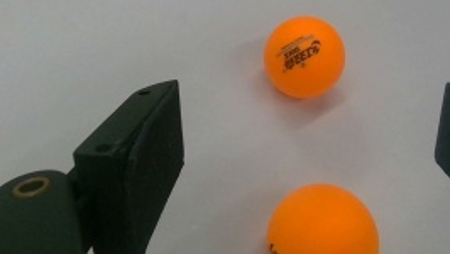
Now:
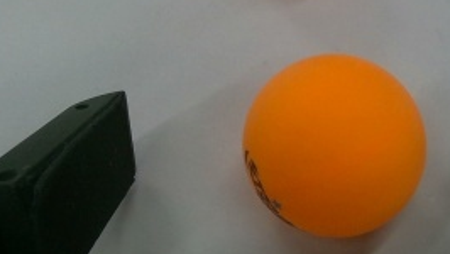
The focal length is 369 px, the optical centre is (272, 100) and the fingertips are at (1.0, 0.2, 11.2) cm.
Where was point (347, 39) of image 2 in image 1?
[333, 159]
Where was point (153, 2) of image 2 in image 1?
[198, 121]
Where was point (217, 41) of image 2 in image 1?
[243, 154]
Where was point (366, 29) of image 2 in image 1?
[346, 152]
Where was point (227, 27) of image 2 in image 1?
[250, 144]
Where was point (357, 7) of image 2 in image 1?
[341, 135]
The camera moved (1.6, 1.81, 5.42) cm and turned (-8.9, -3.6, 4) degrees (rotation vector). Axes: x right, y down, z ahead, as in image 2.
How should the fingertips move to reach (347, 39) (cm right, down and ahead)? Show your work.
Same point in image 1: (333, 159)
Lens distortion: small
With the camera's turn undone = (333, 159) rotated by (8.9, 3.6, -4) degrees = (358, 96)
Disparity in y = 96 - 39 = 57 px
Pixels from centre = 96 - 100 = -4 px
Depth = (focal length * move down - pixels from centre * move ahead) / disparity = (369 * 1.81 - (-4) * 5.42) / 57 = (667.89 - (-21.68)) / 57 = 689.57 / 57 = 12.1 cm
Right of the camera = (x - centre x) * depth / focal length = (347 - 272) * 12.1 / 369 = 2.5 cm
Down from the camera = (y - centre y) * depth / focal length = (39 - 100) * 12.1 / 369 = -2.0 cm
From the fingertips = (right, down, depth) - fingertips = (2.5, -2.0, 12.1) - (1.0, 0.2, 11.2) = (1.5, -2.2, 0.9) cm
Would the fingertips close on that exact spot? no
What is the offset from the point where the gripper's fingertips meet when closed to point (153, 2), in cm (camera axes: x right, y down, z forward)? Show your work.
Same point in image 1: (198, 121)
Lens distortion: small
With the camera's turn undone = (198, 121) rotated by (8.9, 3.6, -4) degrees = (221, 68)
Disparity in x = 221 - 153 = 68 px
Pixels from centre = 221 - 272 = -51 px
Depth = (focal length * move right - pixels from centre * move ahead) / disparity = (369 * 1.6 - (-51) * 5.42) / 68 = (590.4 - (-276.42)) / 68 = 866.82 / 68 = 12.7 cm
Right of the camera = (x - centre x) * depth / focal length = (153 - 272) * 12.7 / 369 = -4.1 cm
Down from the camera = (y - centre y) * depth / focal length = (2 - 100) * 12.7 / 369 = -3.4 cm
From the fingertips = (right, down, depth) - fingertips = (-4.1, -3.4, 12.7) - (1.0, 0.2, 11.2) = (-5.1, -3.6, 1.5) cm
Would the fingertips close on that exact spot? no
